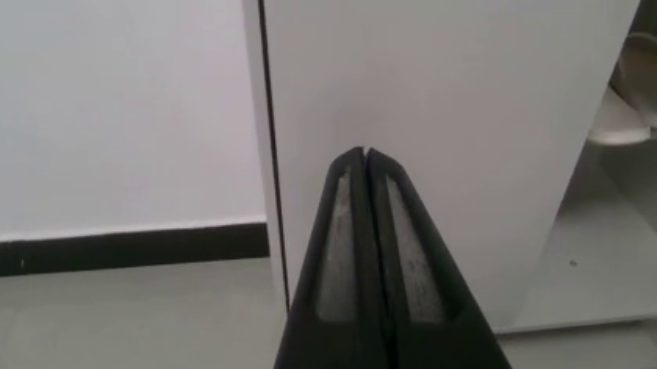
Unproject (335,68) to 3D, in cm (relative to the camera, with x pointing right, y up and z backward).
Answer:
(0.4, 7.0, -30.7)

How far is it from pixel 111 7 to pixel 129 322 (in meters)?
0.41

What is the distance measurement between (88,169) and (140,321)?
0.22 meters

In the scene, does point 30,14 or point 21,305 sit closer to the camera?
point 30,14

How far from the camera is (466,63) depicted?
31.9 cm

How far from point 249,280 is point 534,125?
1.655ft

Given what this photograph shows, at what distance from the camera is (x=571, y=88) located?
13.52 inches

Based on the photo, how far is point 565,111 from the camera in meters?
0.36

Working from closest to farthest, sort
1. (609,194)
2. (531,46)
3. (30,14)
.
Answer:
(531,46), (30,14), (609,194)

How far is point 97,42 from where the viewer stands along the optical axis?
559 millimetres

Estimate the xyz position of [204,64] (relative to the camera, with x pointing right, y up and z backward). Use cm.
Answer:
(-14.2, 13.7, -58.7)

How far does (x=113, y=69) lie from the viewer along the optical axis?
580mm

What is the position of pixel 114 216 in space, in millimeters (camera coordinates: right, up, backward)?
(-299, -45, -716)

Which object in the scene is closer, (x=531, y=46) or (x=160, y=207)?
(x=531, y=46)

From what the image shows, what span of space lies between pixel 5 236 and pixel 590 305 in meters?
0.76

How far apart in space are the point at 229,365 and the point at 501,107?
0.49 m

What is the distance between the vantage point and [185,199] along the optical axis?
709 millimetres

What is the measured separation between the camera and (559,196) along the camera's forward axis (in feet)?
1.35

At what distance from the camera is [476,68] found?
1.057 feet

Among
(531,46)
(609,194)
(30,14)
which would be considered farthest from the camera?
(609,194)

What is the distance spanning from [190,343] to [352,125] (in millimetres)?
471

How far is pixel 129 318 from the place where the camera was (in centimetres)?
70.8
